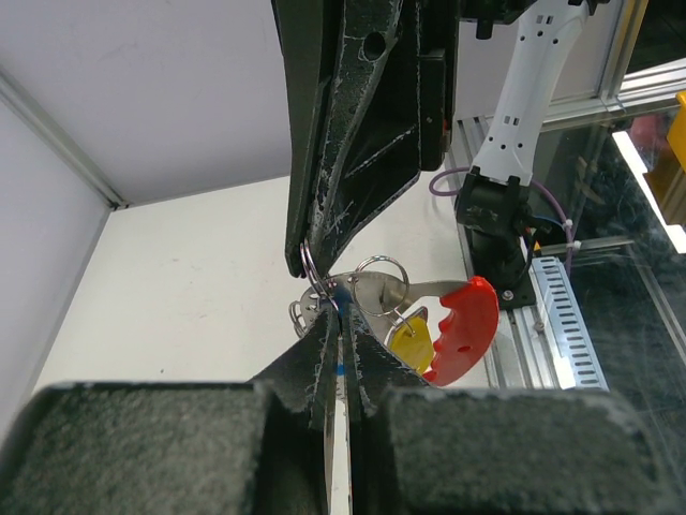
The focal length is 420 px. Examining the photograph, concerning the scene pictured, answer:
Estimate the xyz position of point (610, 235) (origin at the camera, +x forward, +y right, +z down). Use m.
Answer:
(0.576, 0.369, -0.036)

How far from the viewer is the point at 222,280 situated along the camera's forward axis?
70.5cm

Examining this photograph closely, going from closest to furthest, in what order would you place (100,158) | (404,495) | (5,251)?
(404,495), (5,251), (100,158)

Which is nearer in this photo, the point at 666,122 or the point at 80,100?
the point at 666,122

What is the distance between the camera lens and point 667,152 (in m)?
0.631

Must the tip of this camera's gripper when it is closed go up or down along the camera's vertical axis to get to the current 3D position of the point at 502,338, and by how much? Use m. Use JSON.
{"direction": "down", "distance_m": 0.079}

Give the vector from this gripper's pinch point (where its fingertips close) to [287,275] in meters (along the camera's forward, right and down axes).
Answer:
(0.528, -0.090, 0.004)

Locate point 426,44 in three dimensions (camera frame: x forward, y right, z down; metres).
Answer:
(0.166, 0.033, -0.086)

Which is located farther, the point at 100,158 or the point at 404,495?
the point at 100,158

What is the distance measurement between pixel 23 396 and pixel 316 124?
0.786 m

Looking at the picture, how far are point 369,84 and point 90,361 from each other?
71.7 centimetres

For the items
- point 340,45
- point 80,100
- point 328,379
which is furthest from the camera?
point 80,100

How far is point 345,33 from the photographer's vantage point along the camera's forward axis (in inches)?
5.61

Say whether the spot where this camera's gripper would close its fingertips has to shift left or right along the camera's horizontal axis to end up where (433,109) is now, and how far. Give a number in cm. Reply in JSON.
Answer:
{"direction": "right", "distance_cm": 3.7}

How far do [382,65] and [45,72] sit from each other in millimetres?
807

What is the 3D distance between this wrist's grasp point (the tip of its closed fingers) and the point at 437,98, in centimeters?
9.6

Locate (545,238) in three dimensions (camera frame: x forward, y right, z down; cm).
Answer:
(60.3, 29.1, -3.3)

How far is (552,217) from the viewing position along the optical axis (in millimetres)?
614

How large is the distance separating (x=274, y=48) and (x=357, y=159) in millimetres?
591

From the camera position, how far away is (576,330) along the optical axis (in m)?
0.513

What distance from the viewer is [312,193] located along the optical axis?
5.75 inches

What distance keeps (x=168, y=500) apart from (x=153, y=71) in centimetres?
80.5

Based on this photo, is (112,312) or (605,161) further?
(112,312)

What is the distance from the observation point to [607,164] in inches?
25.48

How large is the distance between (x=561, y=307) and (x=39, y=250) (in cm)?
86.2

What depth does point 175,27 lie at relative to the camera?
0.635 m

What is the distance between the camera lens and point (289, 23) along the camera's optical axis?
0.149 meters
